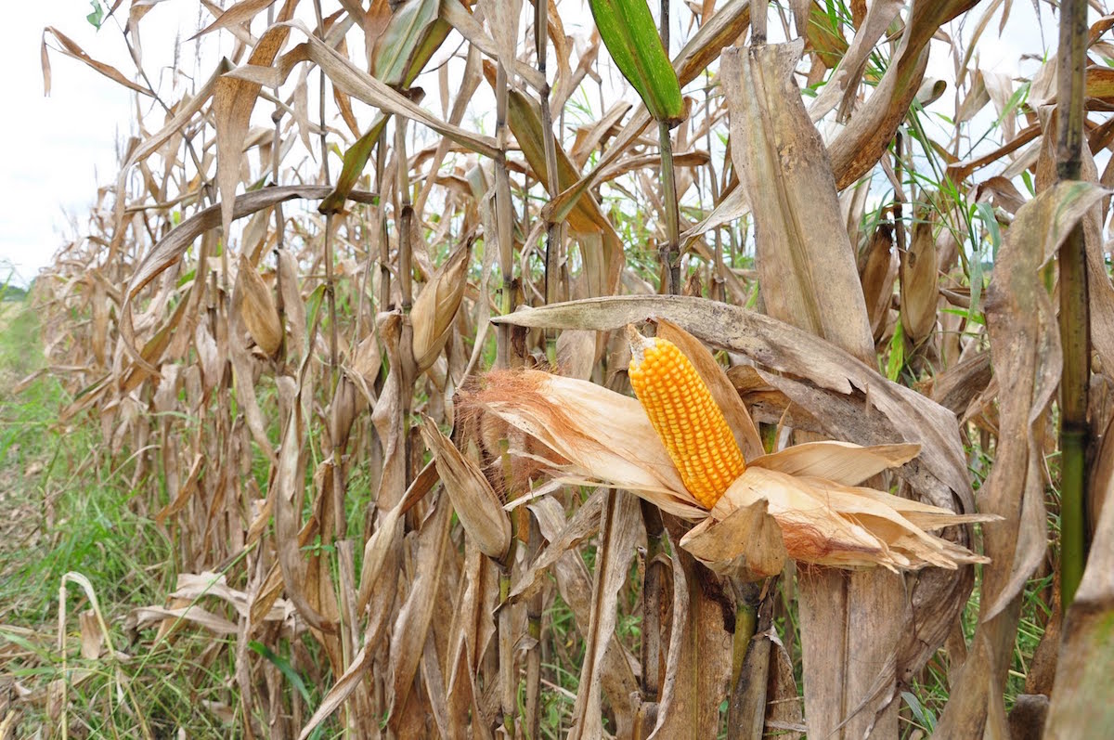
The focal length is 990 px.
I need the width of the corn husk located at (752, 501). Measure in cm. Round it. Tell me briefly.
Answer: Best guess: 14 centimeters.
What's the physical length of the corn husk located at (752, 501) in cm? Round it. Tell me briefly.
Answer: Roughly 39 centimeters.
